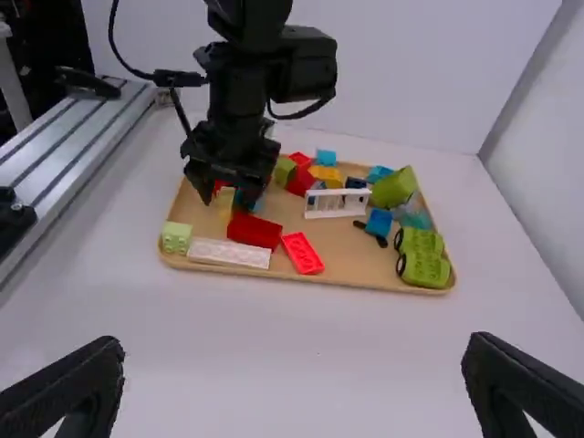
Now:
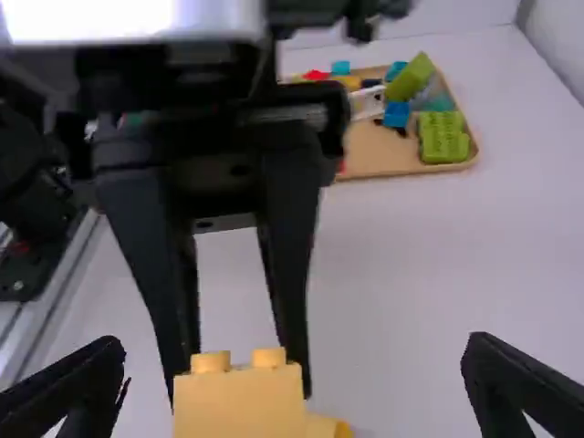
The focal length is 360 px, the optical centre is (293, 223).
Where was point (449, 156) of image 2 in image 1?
[428, 280]
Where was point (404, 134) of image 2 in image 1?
[384, 244]
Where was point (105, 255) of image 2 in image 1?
[6, 325]
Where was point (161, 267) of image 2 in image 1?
moved
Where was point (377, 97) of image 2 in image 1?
[360, 199]
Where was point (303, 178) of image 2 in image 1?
moved
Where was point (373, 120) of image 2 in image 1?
[353, 221]
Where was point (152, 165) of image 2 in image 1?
moved
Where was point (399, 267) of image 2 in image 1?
[374, 405]
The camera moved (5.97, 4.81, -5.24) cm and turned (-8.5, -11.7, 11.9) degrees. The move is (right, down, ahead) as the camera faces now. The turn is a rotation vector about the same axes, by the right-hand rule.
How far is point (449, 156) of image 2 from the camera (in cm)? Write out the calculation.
Same point in image 1: (428, 280)
Lens distortion: small
With the camera's turn undone = (428, 280) rotated by (8.5, 11.7, -11.9) degrees = (523, 190)
Disparity in x = 523 - 449 = 74 px
Pixels from centre = 523 - 293 = 230 px
Depth = (focal length * move right - pixels from centre * move ahead) / disparity = (360 * 5.97 - 230 * (-5.24)) / 74 = (2149.2 - (-1205.2)) / 74 = 3354.4 / 74 = 45.3 cm
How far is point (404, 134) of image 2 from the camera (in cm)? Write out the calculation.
Same point in image 1: (384, 244)
Lens distortion: small
With the camera's turn undone = (384, 244) rotated by (8.5, 11.7, -11.9) degrees = (465, 161)
Disparity in x = 465 - 404 = 61 px
Pixels from centre = 465 - 293 = 172 px
Depth = (focal length * move right - pixels from centre * move ahead) / disparity = (360 * 5.97 - 172 * (-5.24)) / 61 = (2149.2 - (-901.28)) / 61 = 3050.48 / 61 = 50.0 cm
